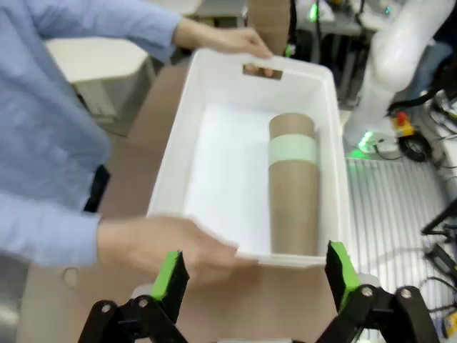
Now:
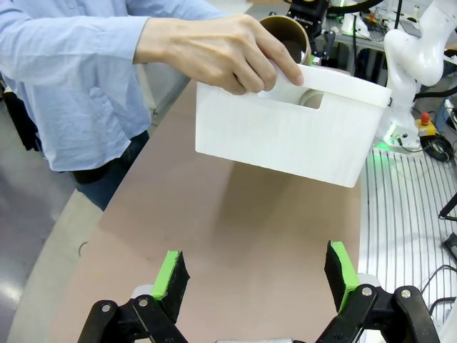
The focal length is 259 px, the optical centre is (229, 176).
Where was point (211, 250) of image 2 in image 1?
[191, 311]
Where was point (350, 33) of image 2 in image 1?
[313, 19]
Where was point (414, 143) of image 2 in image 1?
[391, 146]
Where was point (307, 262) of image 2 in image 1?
[289, 312]
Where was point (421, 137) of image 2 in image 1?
[398, 138]
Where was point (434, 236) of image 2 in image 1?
[417, 247]
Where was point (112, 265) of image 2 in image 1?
hidden
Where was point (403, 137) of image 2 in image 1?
[378, 142]
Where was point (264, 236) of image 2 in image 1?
[243, 290]
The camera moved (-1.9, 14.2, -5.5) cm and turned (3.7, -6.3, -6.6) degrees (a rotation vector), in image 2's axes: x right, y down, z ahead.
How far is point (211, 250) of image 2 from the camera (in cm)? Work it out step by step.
Same point in image 1: (191, 311)
Lens distortion: too large to triangulate
Estimated depth ≈ 51.6 cm
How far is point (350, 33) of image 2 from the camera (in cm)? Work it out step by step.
Same point in image 1: (313, 19)
Lens distortion: too large to triangulate
Estimated depth ≈ 157.5 cm
